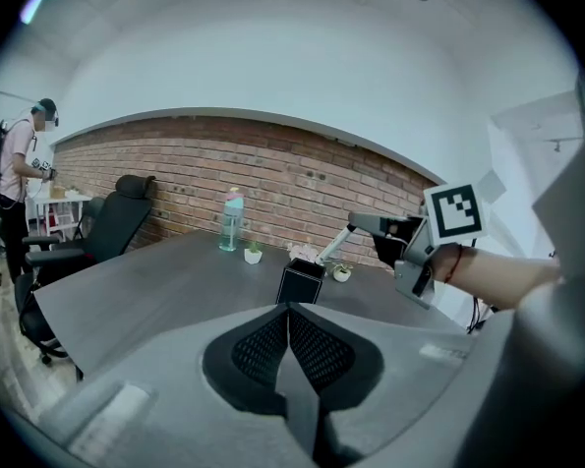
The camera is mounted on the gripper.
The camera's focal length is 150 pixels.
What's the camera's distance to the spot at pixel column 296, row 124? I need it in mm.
671

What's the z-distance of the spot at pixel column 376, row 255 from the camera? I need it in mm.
898

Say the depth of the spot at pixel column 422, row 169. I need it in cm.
69.3

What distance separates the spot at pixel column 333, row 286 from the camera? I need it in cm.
54.4

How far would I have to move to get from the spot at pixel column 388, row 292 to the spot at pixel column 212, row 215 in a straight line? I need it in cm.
101.0

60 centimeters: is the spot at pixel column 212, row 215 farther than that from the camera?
Yes

